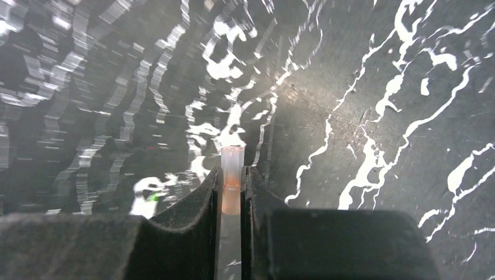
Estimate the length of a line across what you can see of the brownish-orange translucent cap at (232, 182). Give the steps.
True size ≈ 4.1 cm
Edges: (232, 146), (232, 214)
Size in pixels = 214 − 146 = 68 px
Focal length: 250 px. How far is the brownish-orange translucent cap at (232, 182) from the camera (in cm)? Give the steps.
Distance = focal length × true size / size in pixels = 250 × 4.1 / 68 = 15.1 cm
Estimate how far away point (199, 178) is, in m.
0.196
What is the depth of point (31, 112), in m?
0.212
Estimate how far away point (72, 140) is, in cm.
20.9
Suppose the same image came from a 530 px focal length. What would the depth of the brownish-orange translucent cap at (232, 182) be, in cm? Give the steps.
Distance = focal length × true size / size in pixels = 530 × 4.1 / 68 = 32.0 cm
